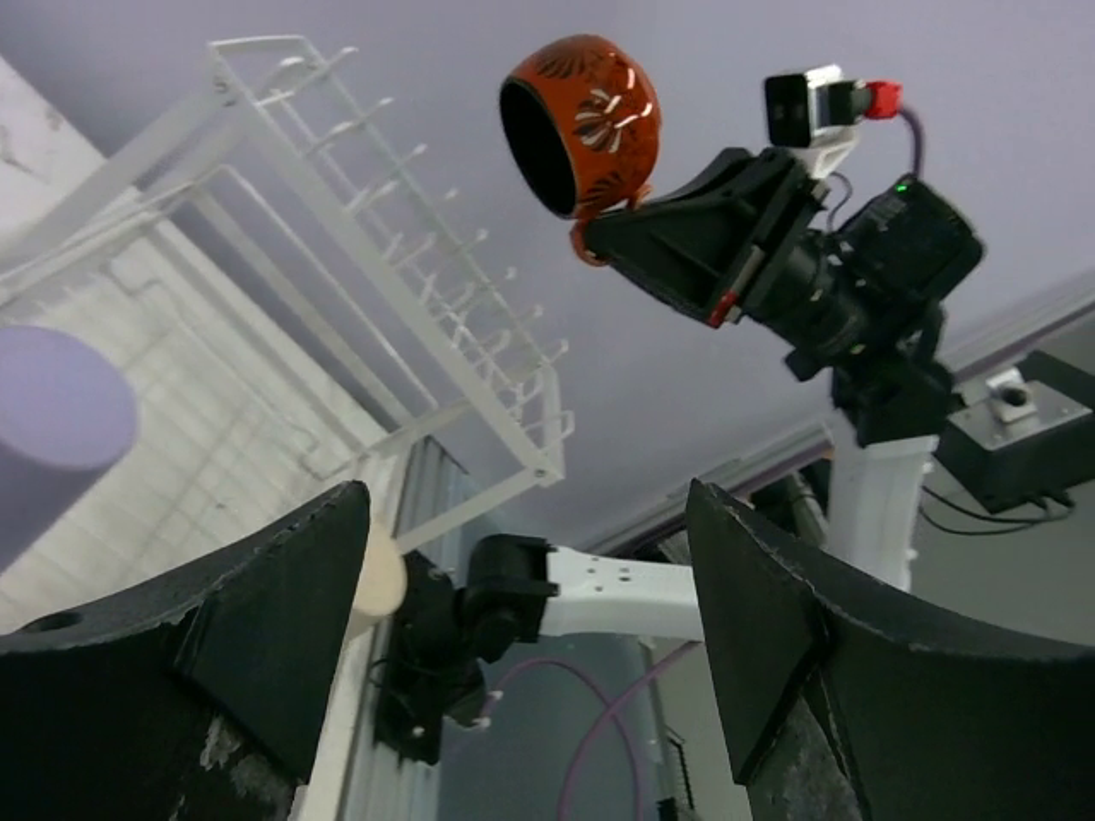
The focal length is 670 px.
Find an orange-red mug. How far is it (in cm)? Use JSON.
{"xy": [579, 110], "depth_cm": 30.0}
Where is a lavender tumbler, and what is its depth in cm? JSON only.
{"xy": [65, 401], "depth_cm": 23.8}
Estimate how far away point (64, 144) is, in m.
0.551
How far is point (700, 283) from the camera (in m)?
0.370
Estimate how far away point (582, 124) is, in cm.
30.2
